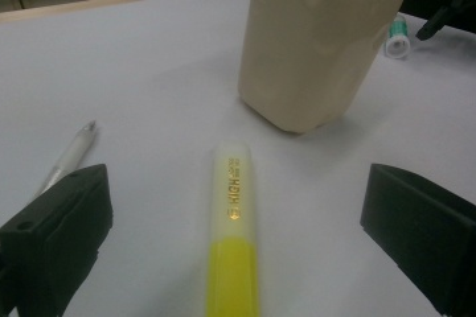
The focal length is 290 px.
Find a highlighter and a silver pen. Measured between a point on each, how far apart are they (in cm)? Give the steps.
Highlighter: at (232, 223), depth ≈ 15.7 cm
Silver pen: at (68, 159), depth ≈ 19.0 cm
Difference across the image ≈ 11.2 cm
Depth difference = 19.0 - 15.7 = 3.3 cm
Total distance = √(difference across the image² + depth difference²) = √(11.2² + 3.3²) = 11.7 cm
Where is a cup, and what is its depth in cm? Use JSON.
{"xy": [311, 60], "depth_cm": 18.3}
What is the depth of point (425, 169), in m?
0.222
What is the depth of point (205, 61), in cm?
31.5
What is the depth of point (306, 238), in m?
0.171
